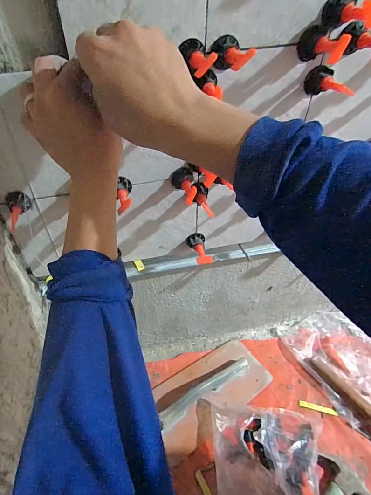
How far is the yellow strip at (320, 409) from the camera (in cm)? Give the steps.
Endpoints: (298, 403), (338, 413)
Physical span ≈ 9.5 cm
Span in the image = √((338 - 298)² + (413 - 403)²) = 41 px
Focal length ≈ 280 px
Depth = focal length × physical span / span in the image = 280 × 9.5 / 41 = 64.9 cm
